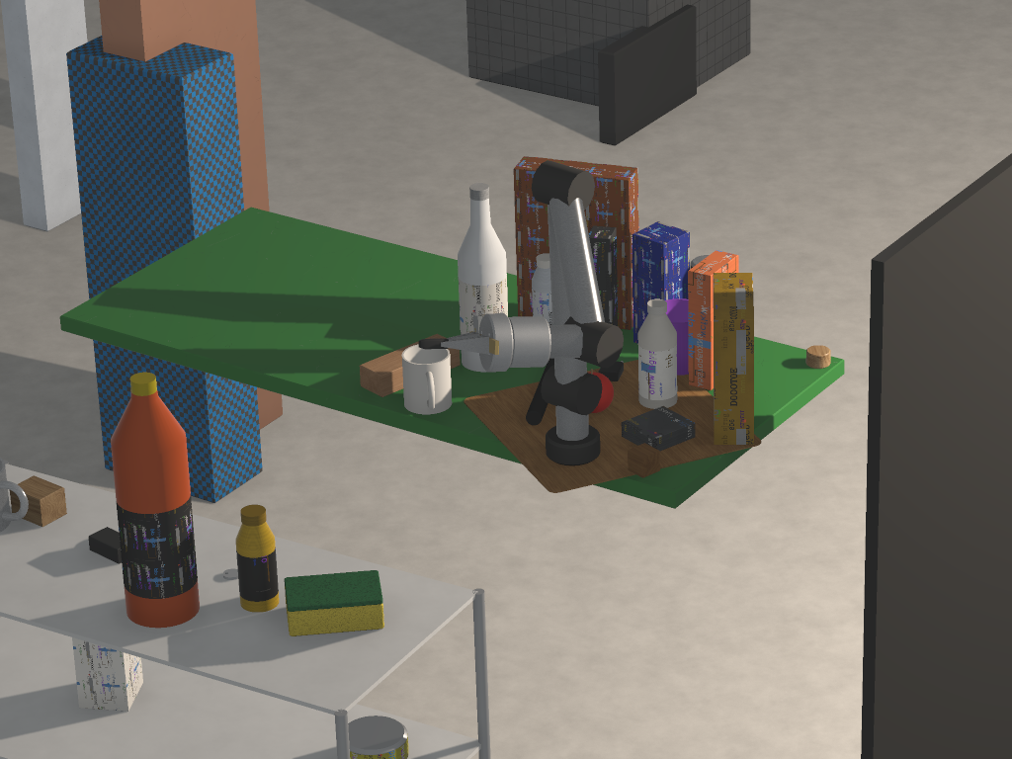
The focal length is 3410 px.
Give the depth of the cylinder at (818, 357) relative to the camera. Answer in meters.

5.33m

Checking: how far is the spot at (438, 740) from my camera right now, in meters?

4.21m

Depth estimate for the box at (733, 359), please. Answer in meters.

5.05m

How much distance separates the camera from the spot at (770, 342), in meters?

5.43m

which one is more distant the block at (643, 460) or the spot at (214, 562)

the block at (643, 460)

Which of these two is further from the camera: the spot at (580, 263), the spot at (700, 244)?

the spot at (700, 244)

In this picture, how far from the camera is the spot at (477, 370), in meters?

5.37m

